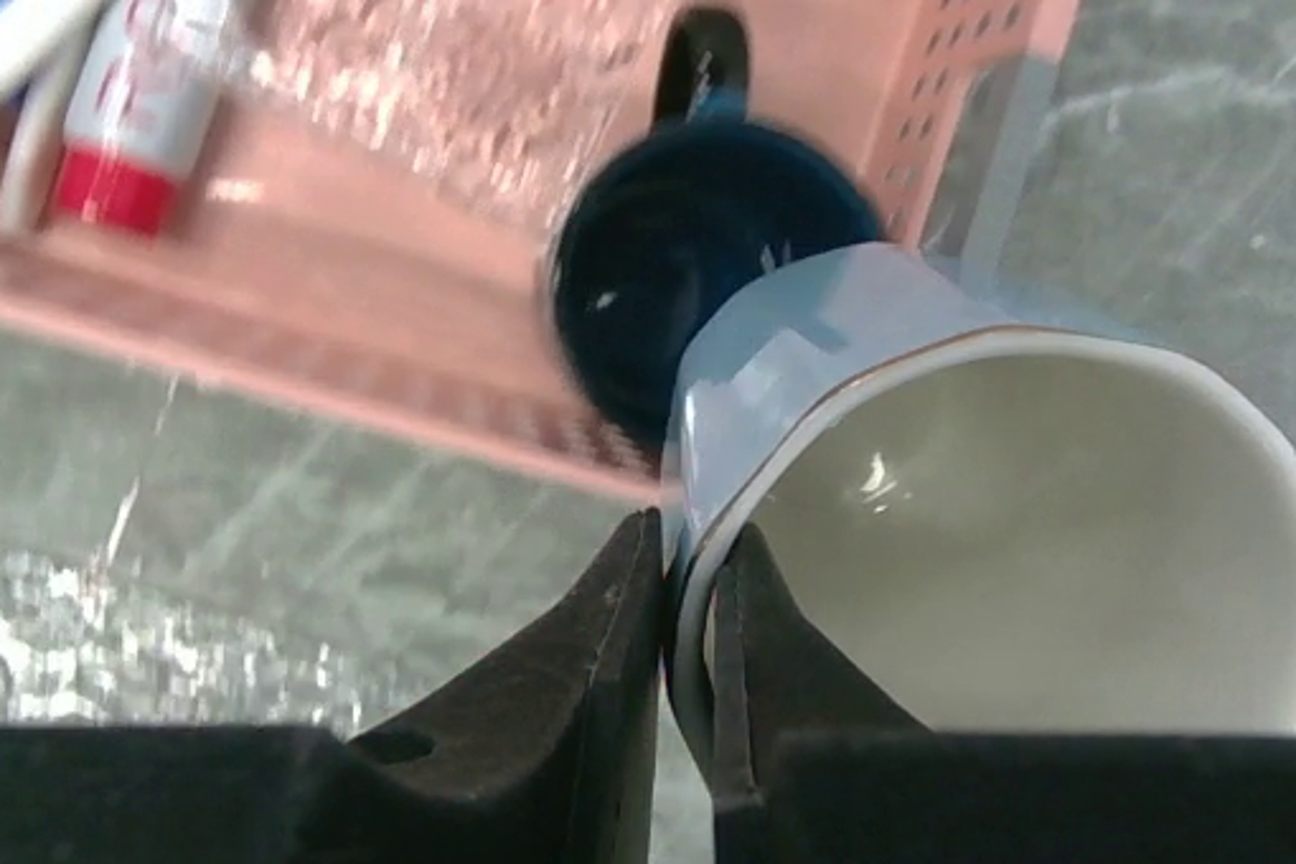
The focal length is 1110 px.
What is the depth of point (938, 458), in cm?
18.3
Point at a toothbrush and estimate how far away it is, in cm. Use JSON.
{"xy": [21, 189], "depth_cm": 29.5}
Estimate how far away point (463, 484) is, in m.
0.353
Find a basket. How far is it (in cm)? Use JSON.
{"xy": [329, 293], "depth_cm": 33.4}
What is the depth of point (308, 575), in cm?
34.5
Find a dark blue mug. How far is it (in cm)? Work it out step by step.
Position in the image: (717, 202)
Edge pixels: (559, 335), (781, 129)
Apparent size = sqrt((781 - 559)**2 + (335 - 129)**2) = 303 px
True size ~ 7.6 cm
Depth = focal length * true size / apparent size = 1110 * 7.6 / 303 = 27.8 cm
